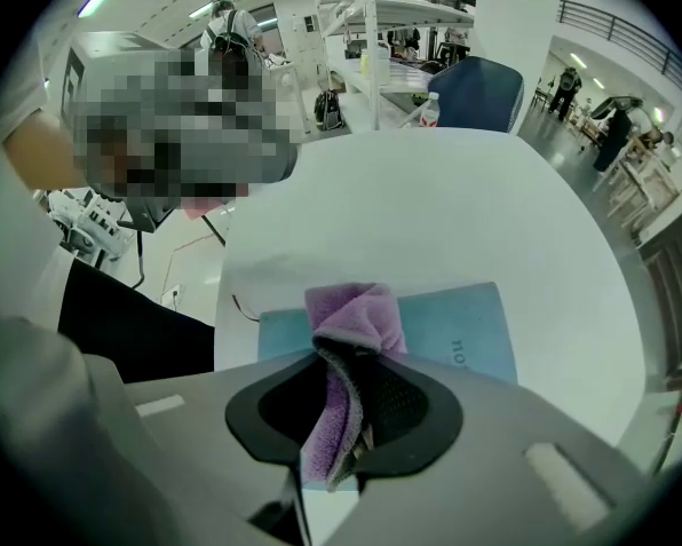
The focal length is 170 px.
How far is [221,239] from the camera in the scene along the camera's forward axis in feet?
3.552

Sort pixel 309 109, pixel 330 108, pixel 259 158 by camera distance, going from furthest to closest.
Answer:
pixel 309 109
pixel 330 108
pixel 259 158

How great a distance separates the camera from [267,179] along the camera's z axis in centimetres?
8.5

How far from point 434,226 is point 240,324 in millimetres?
221

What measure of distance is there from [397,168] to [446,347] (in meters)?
0.221

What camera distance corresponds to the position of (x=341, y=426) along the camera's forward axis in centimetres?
9.5

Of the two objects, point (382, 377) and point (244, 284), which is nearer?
point (382, 377)

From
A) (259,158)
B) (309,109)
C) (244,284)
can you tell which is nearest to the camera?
(259,158)

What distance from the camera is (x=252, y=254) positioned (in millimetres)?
184

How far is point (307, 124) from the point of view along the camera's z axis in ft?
5.308

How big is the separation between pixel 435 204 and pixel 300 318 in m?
0.189

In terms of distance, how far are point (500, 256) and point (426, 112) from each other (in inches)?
25.12

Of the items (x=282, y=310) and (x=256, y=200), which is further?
(x=256, y=200)

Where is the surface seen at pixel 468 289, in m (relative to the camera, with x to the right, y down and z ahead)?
(0.114, 0.015, 0.134)

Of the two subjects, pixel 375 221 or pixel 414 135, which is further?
pixel 414 135

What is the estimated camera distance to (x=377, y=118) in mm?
651

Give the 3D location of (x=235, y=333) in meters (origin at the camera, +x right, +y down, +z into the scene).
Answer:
(-0.103, 0.060, 0.151)

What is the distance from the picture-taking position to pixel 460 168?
7.68 inches

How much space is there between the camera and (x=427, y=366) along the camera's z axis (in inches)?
3.01

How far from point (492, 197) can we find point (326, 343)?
26.0cm

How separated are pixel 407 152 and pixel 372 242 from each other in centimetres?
17.6

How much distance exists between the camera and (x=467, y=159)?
20.2 cm

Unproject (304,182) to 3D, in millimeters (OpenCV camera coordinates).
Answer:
(-51, -125, 220)
